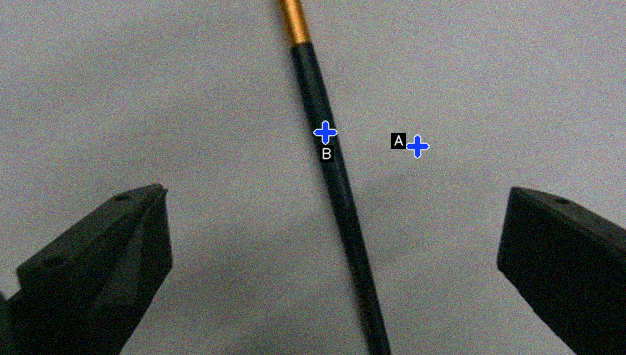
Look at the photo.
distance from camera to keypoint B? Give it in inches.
4.6

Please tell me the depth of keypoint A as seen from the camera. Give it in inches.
4.9

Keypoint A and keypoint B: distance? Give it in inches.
1.2

